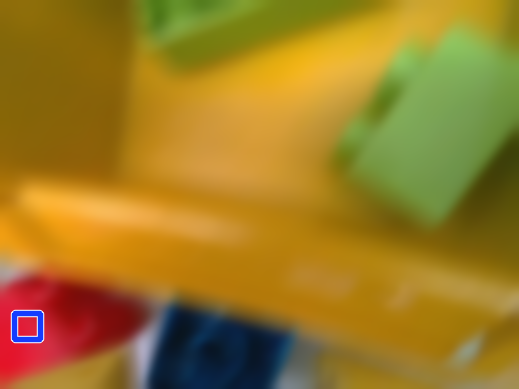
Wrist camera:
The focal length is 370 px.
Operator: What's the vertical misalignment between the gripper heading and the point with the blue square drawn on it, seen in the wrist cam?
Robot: up: 1.0 centimeters
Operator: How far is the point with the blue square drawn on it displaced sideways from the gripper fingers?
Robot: left: 5.0 centimeters
